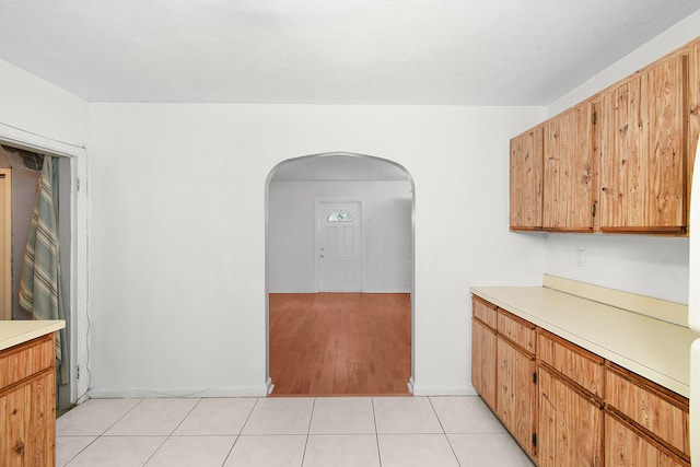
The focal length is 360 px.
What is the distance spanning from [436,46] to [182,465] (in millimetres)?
2923

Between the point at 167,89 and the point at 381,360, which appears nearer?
the point at 167,89

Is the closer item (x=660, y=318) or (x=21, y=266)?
(x=660, y=318)

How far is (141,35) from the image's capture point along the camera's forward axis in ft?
6.58

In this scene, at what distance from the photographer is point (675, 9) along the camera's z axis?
1752mm

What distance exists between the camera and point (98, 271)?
304 centimetres

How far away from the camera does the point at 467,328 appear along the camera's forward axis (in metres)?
3.12

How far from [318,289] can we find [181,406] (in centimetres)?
494

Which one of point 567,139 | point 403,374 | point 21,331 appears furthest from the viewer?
point 403,374

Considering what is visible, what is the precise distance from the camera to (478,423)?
8.57 feet

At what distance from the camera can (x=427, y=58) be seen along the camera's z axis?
89.0 inches

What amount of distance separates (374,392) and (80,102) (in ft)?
11.3

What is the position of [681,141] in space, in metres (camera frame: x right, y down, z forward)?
(1.34, -0.37, 1.46)

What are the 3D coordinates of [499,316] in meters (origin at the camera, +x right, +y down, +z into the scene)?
(1.05, 0.59, 2.55)

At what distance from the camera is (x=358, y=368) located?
12.1ft

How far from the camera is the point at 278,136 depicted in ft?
10.1

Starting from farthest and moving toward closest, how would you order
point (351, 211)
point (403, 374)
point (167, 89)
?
1. point (351, 211)
2. point (403, 374)
3. point (167, 89)

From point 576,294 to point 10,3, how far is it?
3779mm

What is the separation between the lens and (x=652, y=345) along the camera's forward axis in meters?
1.57

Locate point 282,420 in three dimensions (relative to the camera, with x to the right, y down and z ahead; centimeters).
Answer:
(-50, 139, 268)

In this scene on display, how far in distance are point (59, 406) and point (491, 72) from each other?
411 cm

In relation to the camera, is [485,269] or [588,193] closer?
[588,193]

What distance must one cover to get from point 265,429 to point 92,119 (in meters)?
2.86
